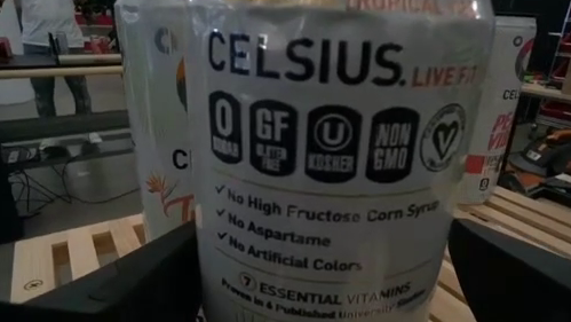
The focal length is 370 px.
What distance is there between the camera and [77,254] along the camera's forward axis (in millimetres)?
244

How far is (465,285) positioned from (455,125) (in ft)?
0.18

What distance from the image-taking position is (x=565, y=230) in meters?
0.28

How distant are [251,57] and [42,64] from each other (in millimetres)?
2497

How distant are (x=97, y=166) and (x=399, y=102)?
3054 millimetres

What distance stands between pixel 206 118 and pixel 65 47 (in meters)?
2.79

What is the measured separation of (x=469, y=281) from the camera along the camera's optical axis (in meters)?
0.09

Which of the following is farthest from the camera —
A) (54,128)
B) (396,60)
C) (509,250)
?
(54,128)

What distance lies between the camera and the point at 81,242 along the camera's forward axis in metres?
0.26

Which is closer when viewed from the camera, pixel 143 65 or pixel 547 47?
pixel 143 65

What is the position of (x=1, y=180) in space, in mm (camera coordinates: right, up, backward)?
(-1409, -98, -1907)

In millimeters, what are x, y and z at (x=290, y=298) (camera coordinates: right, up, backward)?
(1, -26, -70)

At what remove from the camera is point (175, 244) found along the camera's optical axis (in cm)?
8.4

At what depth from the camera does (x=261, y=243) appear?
0.07 meters

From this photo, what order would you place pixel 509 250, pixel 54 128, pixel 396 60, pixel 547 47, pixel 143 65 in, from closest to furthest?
pixel 396 60, pixel 509 250, pixel 143 65, pixel 54 128, pixel 547 47

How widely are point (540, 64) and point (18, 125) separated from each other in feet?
14.57

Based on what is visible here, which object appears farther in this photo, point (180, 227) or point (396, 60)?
point (180, 227)

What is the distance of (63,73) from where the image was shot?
205.0cm

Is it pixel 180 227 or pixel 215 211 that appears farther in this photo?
pixel 180 227

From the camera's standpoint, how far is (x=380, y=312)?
0.07 meters

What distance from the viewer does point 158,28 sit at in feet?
0.39

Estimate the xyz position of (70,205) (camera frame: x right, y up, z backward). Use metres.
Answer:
(-1.279, -0.267, -2.260)
